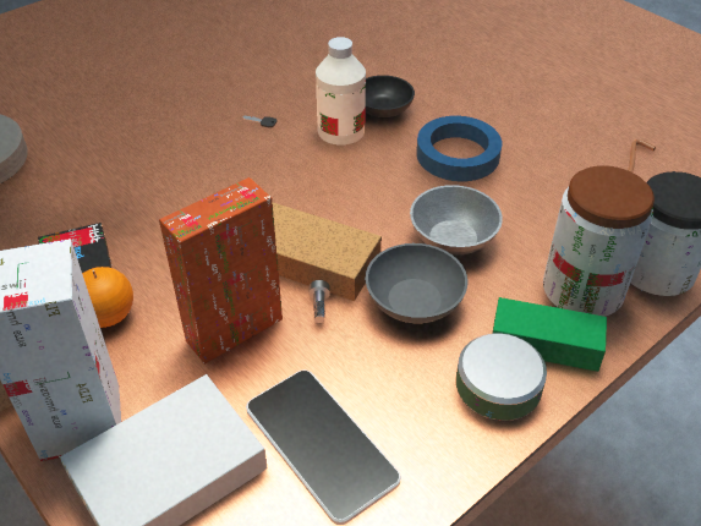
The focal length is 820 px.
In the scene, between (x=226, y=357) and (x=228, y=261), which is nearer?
(x=228, y=261)

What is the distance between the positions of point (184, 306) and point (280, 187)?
0.917 feet

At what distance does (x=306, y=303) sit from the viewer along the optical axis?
890 millimetres

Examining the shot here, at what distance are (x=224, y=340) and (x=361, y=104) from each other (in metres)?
0.393

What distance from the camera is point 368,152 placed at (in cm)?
107.8

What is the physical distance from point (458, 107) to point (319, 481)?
2.023ft

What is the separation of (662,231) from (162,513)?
0.553 m

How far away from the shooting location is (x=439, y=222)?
0.975 meters

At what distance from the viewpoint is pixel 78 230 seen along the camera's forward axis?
0.933 metres

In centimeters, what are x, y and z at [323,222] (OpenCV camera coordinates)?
(-3.0, -4.7, 92.9)

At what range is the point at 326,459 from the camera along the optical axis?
2.451 ft

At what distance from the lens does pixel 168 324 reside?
870 mm

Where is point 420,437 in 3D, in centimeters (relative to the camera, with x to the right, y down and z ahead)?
(6.6, 16.4, 77.3)

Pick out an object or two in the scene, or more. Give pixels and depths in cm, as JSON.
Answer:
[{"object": "bolt", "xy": [319, 299], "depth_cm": 87.2}, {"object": "phone", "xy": [323, 447], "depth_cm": 75.6}, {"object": "bowl", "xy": [416, 283], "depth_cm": 90.6}]

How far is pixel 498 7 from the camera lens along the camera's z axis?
135.3 centimetres

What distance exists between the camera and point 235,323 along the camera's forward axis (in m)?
0.826
